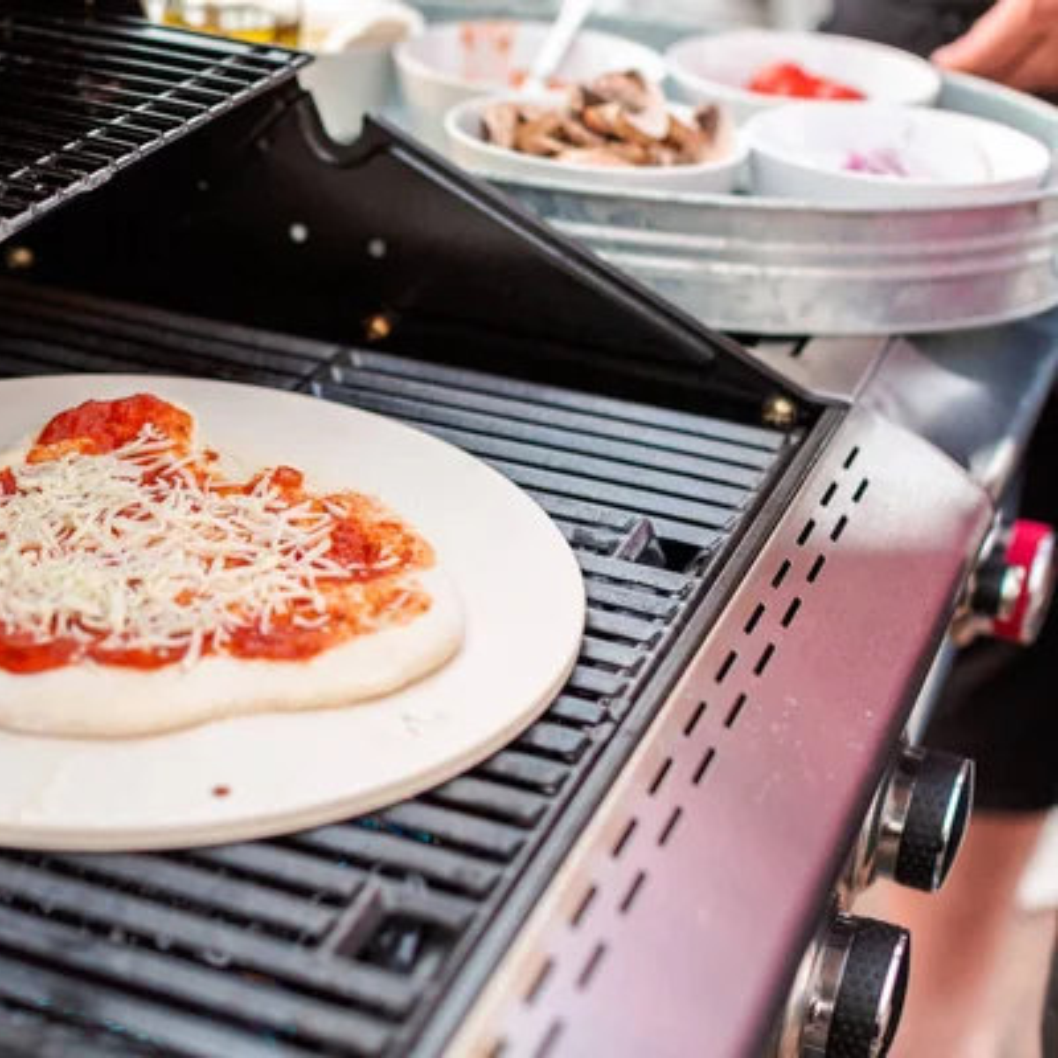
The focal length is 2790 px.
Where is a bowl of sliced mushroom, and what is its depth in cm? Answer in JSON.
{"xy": [599, 138], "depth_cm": 148.4}
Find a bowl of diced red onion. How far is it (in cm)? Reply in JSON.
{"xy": [890, 157], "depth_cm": 156.0}
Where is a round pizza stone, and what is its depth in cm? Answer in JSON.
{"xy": [27, 789], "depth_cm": 99.1}
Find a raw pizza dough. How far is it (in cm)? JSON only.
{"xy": [109, 683], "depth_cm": 103.6}
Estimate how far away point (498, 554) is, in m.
1.16
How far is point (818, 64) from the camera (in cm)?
171.5
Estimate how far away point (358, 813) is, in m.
1.00
